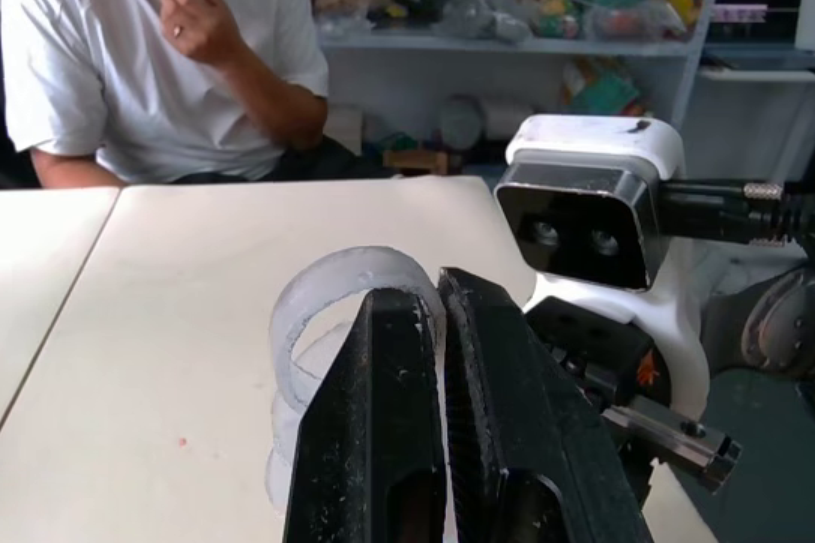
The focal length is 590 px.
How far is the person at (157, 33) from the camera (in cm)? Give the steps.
True size ≈ 42.5 cm
Edges: (1, 39), (316, 27)
Size in pixels = √((316 − 1)² + (39 − 27)²) = 315 px
Distance from the camera = focal length × true size / size in pixels = 590 × 42.5 / 315 = 79.6 cm
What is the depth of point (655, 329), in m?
0.161
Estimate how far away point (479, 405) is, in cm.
6.6
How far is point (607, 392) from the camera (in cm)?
14.2
